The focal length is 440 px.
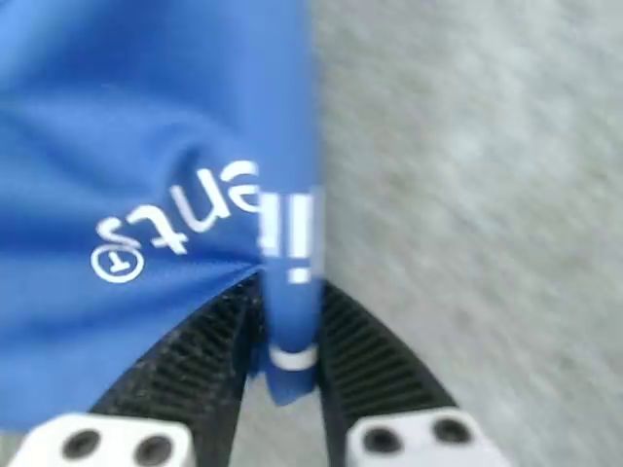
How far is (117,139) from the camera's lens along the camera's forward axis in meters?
0.125

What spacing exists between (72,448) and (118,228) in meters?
0.071

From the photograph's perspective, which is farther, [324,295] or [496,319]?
[496,319]

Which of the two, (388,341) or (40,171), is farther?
(40,171)

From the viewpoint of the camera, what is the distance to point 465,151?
0.134 m

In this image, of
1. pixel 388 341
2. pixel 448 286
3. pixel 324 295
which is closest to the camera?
pixel 388 341

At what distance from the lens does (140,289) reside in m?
0.137

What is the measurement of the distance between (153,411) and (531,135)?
0.124m

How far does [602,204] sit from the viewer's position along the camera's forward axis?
138mm

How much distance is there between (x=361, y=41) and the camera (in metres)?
0.126

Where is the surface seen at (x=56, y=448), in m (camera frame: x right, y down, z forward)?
(-0.039, 0.035, 0.070)

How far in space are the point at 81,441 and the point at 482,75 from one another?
0.430ft

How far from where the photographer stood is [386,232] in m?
0.140

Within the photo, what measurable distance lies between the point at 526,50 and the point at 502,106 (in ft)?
0.054

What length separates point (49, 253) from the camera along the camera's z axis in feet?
0.441

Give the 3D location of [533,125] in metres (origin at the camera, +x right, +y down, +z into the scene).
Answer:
(0.068, -0.031, 0.132)

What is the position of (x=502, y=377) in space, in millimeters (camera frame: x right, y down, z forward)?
(67, 51, 153)

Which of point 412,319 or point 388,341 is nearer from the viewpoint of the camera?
point 388,341

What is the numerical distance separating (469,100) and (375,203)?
0.041 m

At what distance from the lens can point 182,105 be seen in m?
0.124

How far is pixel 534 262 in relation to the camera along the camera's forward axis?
0.143 metres

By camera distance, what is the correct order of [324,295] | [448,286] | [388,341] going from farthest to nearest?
[448,286] → [324,295] → [388,341]

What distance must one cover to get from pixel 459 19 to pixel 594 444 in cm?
15.3
